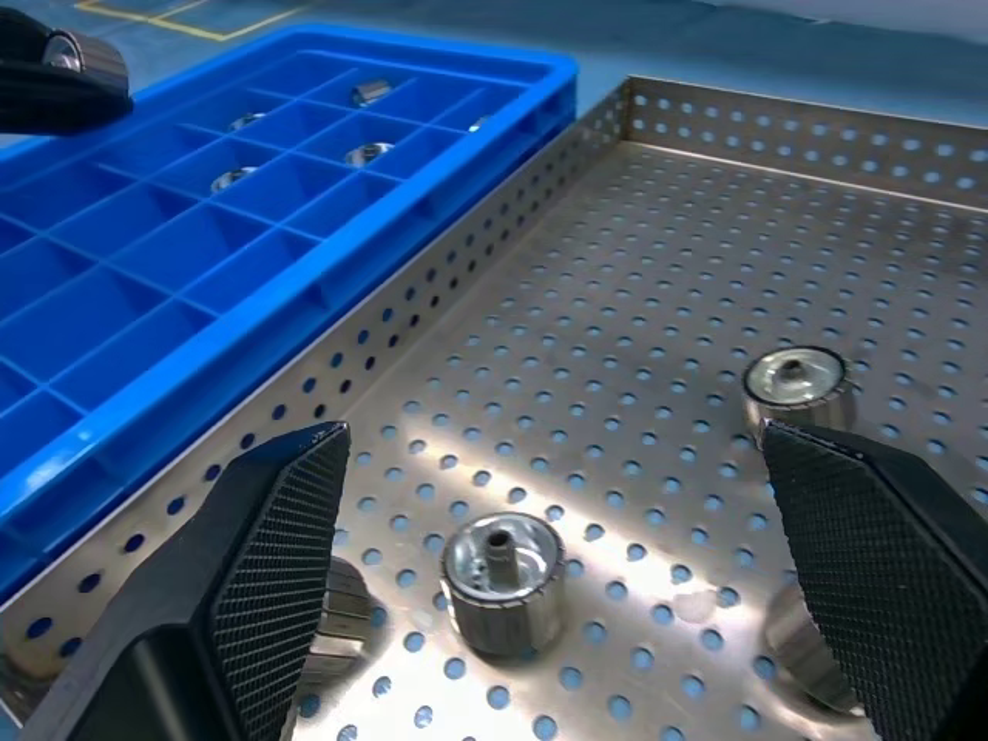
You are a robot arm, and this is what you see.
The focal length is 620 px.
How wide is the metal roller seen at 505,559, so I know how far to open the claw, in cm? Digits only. 3.6
